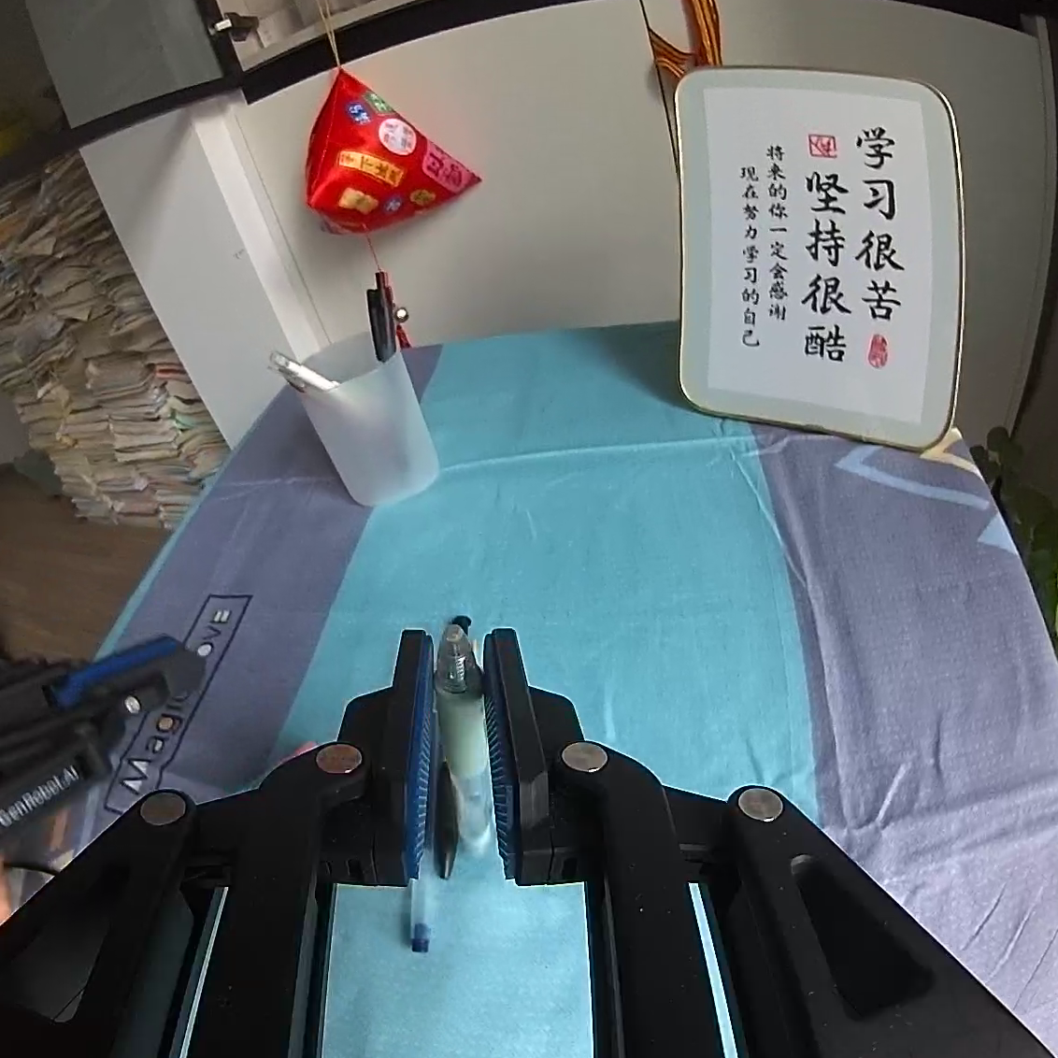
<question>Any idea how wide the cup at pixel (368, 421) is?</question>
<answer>About 6.5 centimetres.</answer>
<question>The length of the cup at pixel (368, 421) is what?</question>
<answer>About 11.3 centimetres.</answer>
